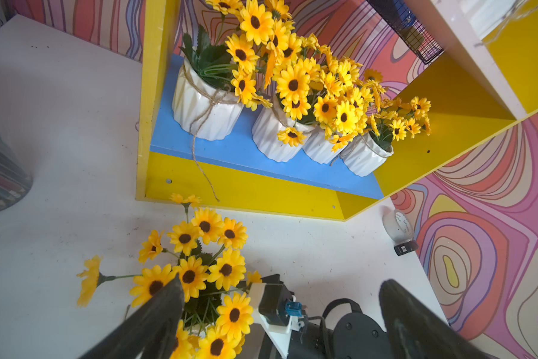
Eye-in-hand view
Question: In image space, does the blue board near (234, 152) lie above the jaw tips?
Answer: yes

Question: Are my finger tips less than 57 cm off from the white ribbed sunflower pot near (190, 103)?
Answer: yes

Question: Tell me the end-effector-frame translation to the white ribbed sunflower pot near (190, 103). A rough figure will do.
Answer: left 11 cm, up 5 cm and forward 20 cm

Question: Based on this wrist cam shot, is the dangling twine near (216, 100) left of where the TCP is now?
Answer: yes

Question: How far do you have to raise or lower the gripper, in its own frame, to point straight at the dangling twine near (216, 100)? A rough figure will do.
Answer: up 6 cm

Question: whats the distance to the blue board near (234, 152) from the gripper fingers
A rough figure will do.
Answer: roughly 24 cm

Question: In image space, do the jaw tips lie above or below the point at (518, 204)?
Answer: below

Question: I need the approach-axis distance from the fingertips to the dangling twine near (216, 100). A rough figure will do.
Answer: roughly 19 cm

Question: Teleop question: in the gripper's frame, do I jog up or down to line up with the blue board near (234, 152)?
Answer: down

